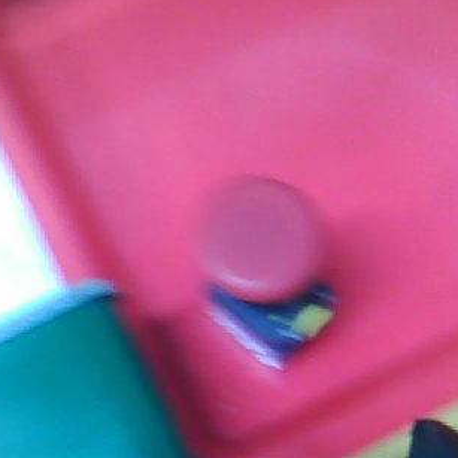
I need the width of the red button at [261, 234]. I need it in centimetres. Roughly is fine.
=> 4 cm
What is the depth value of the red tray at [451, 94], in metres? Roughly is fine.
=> 0.31 m
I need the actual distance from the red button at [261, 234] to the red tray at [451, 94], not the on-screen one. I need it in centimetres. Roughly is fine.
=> 15 cm
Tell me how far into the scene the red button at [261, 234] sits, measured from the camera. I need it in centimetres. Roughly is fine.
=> 22 cm
